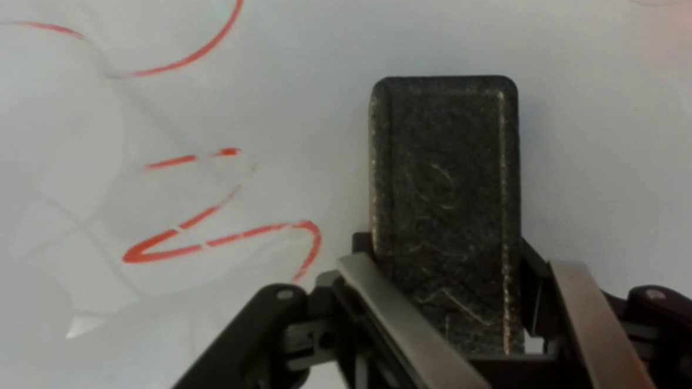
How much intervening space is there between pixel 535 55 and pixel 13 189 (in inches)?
8.87

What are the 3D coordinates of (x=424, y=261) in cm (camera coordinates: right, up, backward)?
(2.5, -2.2, -13.8)

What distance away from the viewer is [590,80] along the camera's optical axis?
0.599 feet

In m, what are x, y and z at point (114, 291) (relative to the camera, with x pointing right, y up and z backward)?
(-0.092, -0.039, -0.175)

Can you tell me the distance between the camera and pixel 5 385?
0.562ft

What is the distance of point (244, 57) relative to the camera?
188 mm

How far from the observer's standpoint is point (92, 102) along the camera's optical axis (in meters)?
0.187

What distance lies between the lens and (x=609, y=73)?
18.3 centimetres

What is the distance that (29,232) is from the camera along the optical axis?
7.06 inches

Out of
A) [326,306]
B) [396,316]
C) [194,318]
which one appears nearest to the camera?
[396,316]

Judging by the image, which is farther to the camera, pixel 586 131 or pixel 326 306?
pixel 586 131

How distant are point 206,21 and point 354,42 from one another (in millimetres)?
65

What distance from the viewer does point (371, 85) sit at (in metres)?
0.185

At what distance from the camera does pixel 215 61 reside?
0.188 metres

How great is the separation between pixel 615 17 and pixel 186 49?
0.188 meters

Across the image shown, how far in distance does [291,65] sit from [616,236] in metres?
0.153

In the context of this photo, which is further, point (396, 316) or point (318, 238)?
point (318, 238)

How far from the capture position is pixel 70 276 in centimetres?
17.6

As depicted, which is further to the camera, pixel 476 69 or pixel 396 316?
pixel 476 69

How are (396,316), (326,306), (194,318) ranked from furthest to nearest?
(194,318) > (326,306) > (396,316)

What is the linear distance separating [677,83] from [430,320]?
15.3 cm

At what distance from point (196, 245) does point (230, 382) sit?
0.102 metres

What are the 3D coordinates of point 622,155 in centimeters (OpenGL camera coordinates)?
(11.6, 1.7, -17.8)
